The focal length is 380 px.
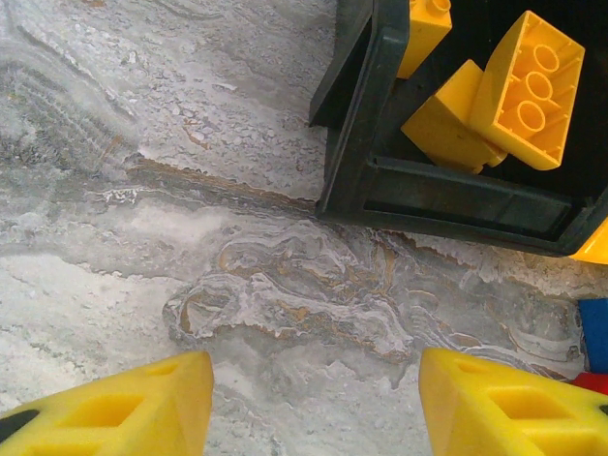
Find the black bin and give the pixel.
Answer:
(381, 140)

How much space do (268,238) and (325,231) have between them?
0.03m

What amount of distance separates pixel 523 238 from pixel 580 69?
82mm

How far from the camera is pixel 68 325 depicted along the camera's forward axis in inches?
5.26

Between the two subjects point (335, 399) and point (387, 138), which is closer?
point (335, 399)

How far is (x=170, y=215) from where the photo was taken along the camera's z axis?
0.15 metres

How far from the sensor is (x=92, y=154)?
15.0 cm

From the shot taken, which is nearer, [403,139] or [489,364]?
[489,364]

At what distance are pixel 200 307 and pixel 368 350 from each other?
72 millimetres

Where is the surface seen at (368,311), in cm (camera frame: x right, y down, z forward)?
(2.8, 3.6, 16.6)

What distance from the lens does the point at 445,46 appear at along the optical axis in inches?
8.50

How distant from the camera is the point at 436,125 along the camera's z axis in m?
0.17

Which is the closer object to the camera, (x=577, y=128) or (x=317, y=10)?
(x=577, y=128)

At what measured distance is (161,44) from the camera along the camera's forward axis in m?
0.17

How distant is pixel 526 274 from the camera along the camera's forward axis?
0.20 metres

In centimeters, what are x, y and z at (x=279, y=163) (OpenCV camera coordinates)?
(-1.1, -2.9, 17.2)

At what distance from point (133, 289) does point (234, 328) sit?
4.1 cm

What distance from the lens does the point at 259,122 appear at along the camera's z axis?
174mm
